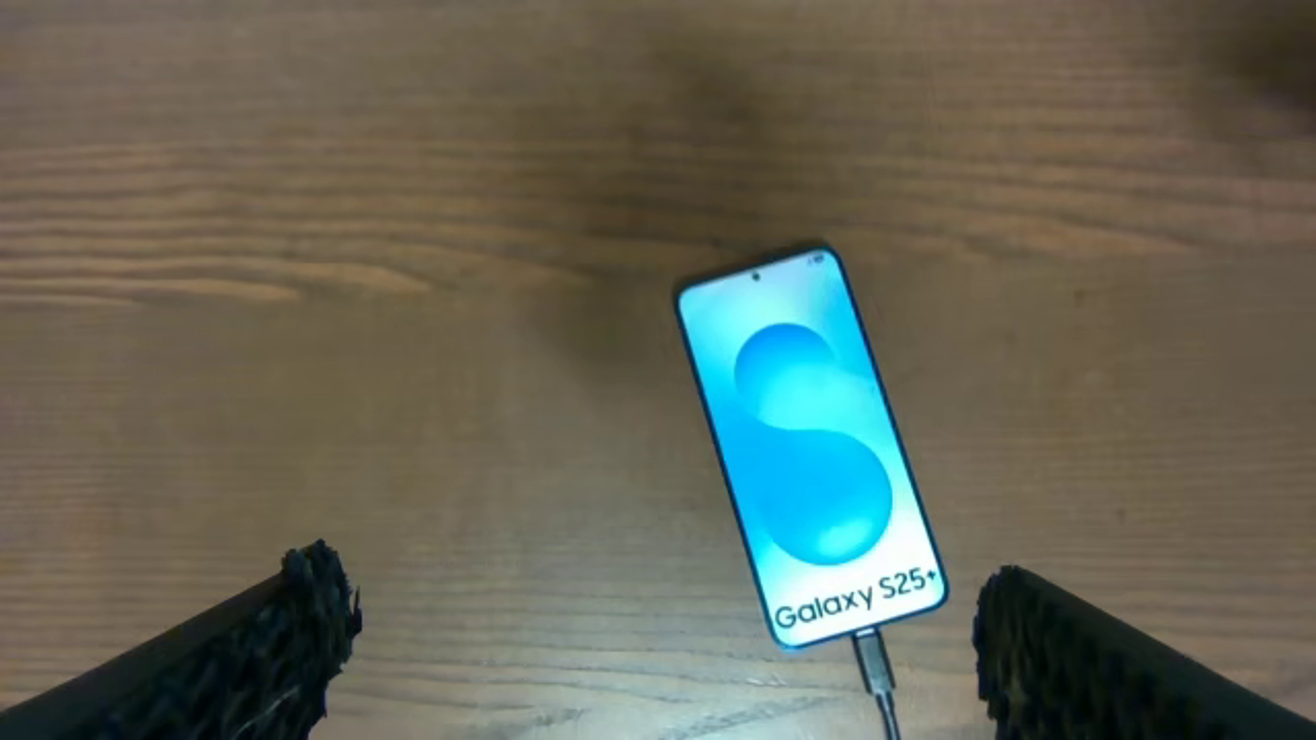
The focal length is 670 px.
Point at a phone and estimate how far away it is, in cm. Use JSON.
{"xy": [796, 410], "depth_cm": 28.1}
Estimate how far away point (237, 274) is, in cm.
30.6
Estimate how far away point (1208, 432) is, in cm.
28.4
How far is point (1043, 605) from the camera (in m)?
0.083
